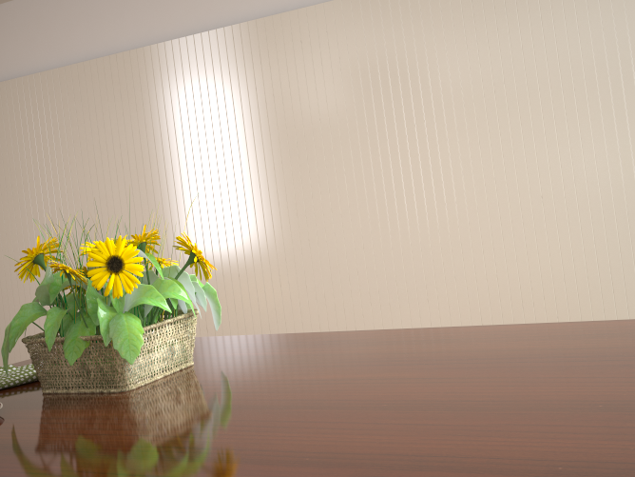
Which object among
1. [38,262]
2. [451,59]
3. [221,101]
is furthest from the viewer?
[221,101]

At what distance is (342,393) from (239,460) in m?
0.23

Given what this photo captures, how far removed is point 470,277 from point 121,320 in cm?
290

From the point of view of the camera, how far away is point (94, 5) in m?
4.94

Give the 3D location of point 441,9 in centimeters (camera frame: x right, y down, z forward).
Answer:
(58, -107, 384)

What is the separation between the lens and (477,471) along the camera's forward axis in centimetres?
71

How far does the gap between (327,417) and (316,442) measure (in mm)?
86

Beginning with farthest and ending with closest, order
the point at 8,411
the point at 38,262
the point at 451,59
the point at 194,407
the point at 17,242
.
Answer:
1. the point at 17,242
2. the point at 451,59
3. the point at 38,262
4. the point at 8,411
5. the point at 194,407

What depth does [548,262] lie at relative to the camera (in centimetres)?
373

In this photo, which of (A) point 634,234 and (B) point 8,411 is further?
(A) point 634,234

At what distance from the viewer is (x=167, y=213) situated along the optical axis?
475 cm

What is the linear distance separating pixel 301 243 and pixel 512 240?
3.64 feet

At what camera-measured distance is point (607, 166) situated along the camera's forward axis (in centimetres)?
356

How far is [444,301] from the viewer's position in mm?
3995

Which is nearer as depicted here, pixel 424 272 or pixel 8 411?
pixel 8 411

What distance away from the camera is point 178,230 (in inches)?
186

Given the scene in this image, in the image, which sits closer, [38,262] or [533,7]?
[38,262]

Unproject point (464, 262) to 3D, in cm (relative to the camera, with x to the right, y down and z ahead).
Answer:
(69, 11, 392)

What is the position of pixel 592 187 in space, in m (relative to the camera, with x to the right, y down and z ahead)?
(1.19, -0.22, 3.60)

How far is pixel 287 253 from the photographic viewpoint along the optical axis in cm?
439

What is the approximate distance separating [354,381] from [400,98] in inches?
119

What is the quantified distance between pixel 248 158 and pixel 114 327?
3311mm

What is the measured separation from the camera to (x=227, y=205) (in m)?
4.54
